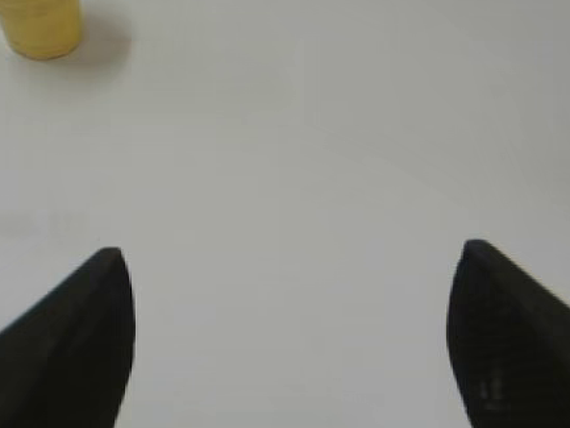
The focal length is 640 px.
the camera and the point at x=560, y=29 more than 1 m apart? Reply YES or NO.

NO.

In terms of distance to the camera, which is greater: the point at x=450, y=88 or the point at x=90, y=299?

The point at x=450, y=88.

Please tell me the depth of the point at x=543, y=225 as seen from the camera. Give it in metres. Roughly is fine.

0.41 m.

